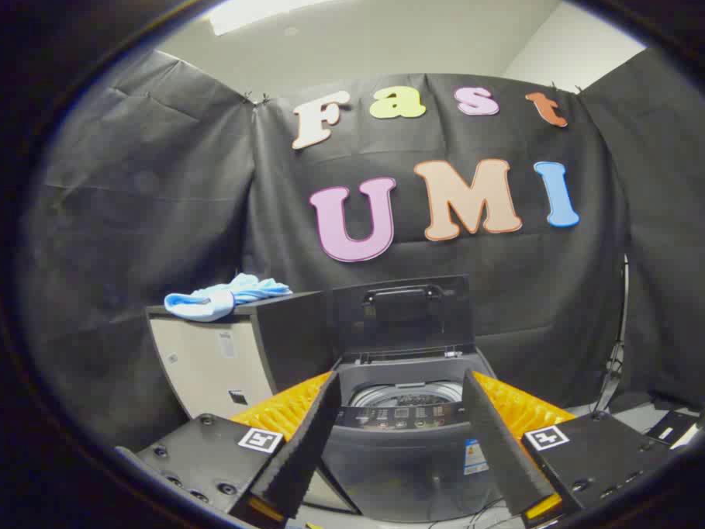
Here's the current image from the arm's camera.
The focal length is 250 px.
- For this image, determine the depth of the white cabinet at <207, 362>.
- 39.6 cm
- the depth at pixel <377, 176>?
- 81.7 cm
- distance camera pixel <582, 241>
- 61.1 cm
- Depth of pixel <393, 269> from the viewer?
- 81.4 cm
- Determine whether pixel <450, 267> is located at a distance greater than 200 cm from the camera.
- no
- Find the distance between pixel <540, 210> and the camera.
- 66.2 cm
- How far apart are the white cabinet at <207, 362> and pixel <540, 210> in real space, point to point?
- 103.3 cm
- Pixel <393, 269> is how far from pixel <450, 267>?
- 18.3 cm
